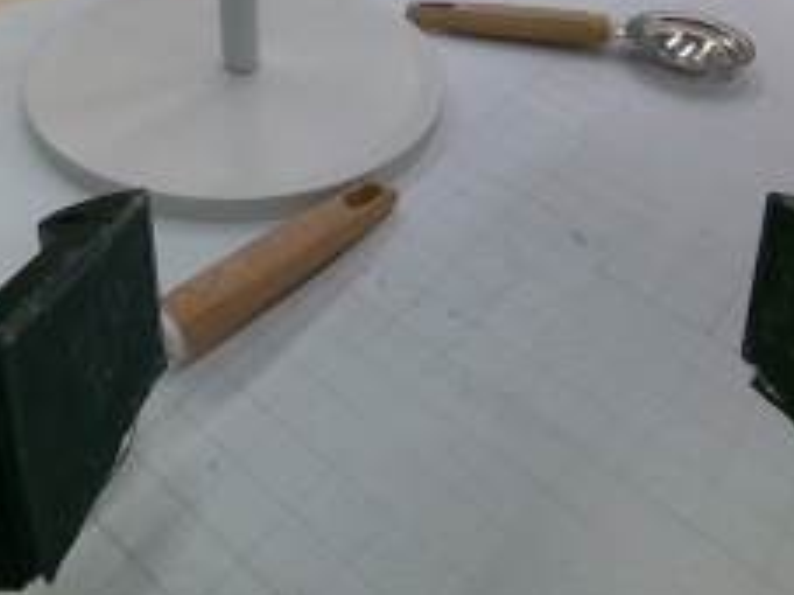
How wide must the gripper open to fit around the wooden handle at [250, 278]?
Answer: approximately 0.9 in
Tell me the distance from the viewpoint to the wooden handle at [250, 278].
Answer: approximately 10.5 in
